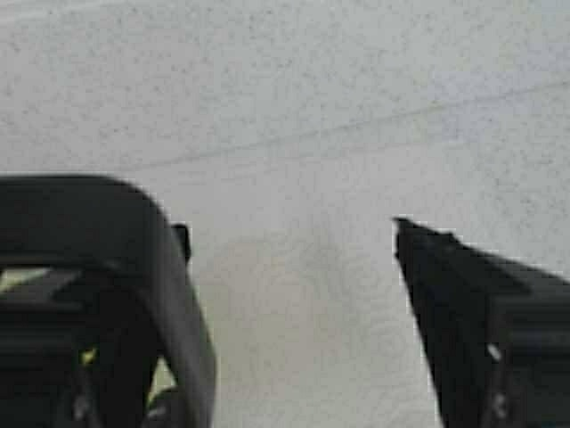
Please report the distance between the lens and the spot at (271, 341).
The depth is 259 mm.
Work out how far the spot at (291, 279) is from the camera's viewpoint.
I'd say 263 mm.
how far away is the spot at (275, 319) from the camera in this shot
Looks like 258 mm.
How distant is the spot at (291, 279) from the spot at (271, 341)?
The distance is about 29 mm.
